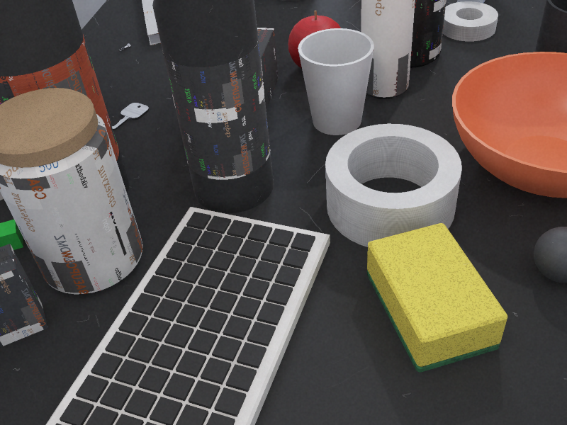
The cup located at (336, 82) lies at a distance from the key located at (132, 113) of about 24.0 cm.
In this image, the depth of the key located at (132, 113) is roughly 69.9 cm.
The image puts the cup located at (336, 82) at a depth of 59.6 cm.
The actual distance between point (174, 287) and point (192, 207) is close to 9.4 cm.
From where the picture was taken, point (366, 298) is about 49.3 cm away.
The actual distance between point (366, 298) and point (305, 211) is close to 11.2 cm.
